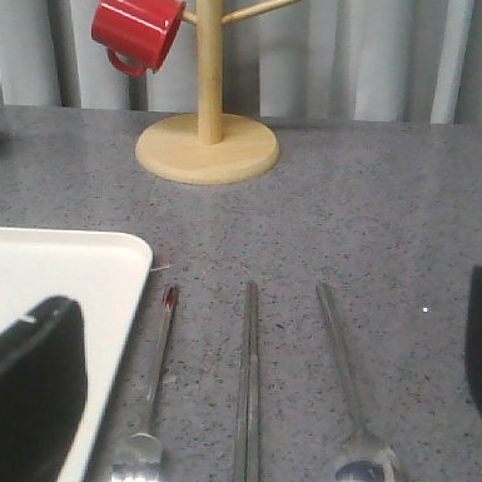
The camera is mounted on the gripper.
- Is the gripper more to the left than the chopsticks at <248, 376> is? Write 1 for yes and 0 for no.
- 0
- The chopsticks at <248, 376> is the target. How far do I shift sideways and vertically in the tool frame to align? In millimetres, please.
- Left: 17 millimetres, down: 183 millimetres.
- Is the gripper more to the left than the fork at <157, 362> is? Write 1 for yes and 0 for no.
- 0
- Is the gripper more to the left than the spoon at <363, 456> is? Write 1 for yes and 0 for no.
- 1
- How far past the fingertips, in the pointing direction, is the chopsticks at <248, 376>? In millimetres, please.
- 213 millimetres.
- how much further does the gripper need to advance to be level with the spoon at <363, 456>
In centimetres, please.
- 16.2 centimetres.
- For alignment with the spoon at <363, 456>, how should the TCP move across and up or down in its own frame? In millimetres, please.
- Right: 48 millimetres, down: 193 millimetres.
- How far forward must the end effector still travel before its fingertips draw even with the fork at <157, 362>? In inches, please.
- 8.7 inches.
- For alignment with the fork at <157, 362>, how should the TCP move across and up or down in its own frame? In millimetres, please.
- Left: 74 millimetres, down: 179 millimetres.
